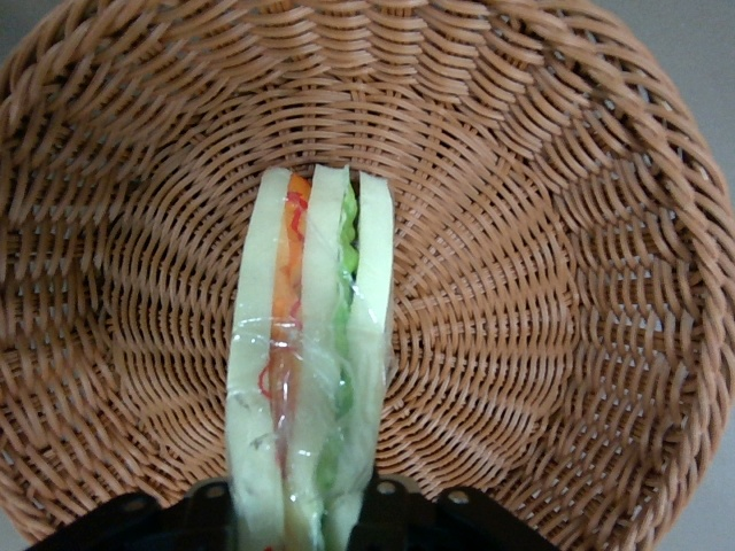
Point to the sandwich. column 311, row 346
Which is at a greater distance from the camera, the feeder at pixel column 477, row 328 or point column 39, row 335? not found
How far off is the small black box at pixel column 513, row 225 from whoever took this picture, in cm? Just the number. not found
